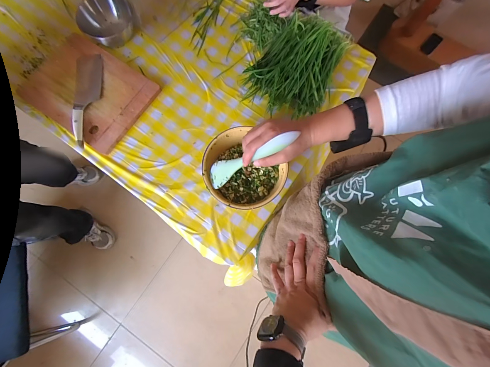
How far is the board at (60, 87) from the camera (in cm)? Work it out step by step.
Opposite edges: (45, 59), (135, 122)
Real span ≈ 33.4 cm
Span in the image = √((135 - 45)² + (122 - 59)²) = 110 px
Focal length ≈ 230 px
Depth = focal length · real span / span in the image = 230 · 33.4 / 110 = 69.8 cm
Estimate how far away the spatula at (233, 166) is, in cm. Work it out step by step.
Opposite edges: (211, 183), (297, 131)
Real span ≈ 19.4 cm
Span in the image = √((297 - 211)² + (183 - 131)²) = 100 px
Depth = focal length · real span / span in the image = 230 · 19.4 / 100 = 44.6 cm
